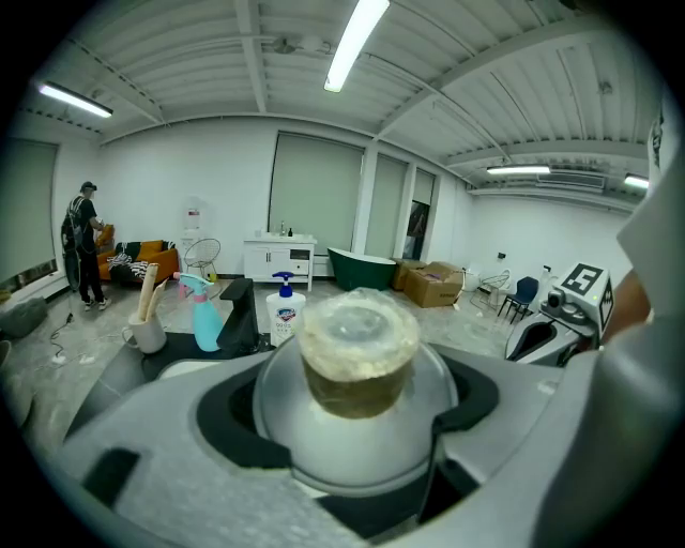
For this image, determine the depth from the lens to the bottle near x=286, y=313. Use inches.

The camera is 13.8 in from the bottle near x=286, y=313.

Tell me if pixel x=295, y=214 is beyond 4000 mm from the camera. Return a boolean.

False

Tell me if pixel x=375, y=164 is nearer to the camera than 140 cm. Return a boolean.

False

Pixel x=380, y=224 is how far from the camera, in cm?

Pixel x=380, y=224 sits about 326.9 cm away.

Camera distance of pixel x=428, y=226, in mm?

It's 3655 mm away.

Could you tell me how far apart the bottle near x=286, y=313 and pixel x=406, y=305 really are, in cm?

That's roughly 239.8 cm.

